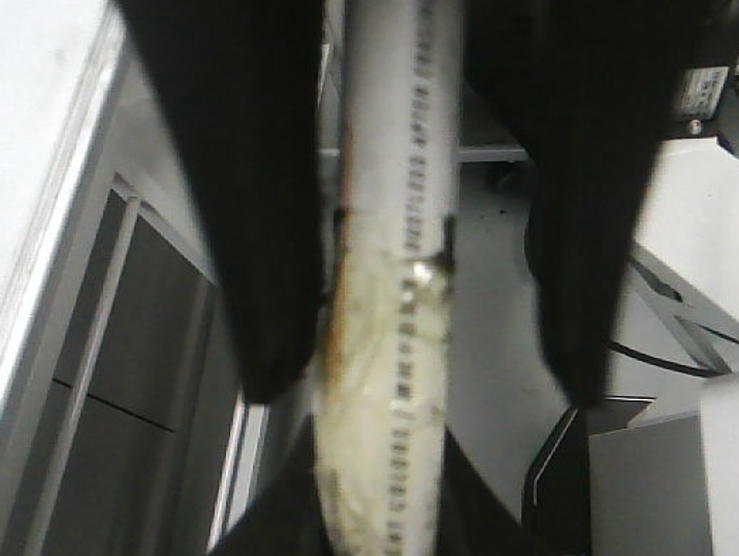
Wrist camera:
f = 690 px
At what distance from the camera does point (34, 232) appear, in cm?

39.2 centimetres

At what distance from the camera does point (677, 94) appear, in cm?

6.6 centimetres

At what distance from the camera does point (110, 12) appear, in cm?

45.3 centimetres

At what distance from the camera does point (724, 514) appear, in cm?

13.5 centimetres

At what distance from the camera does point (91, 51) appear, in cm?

43.9 centimetres

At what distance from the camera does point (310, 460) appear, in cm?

9.4 centimetres

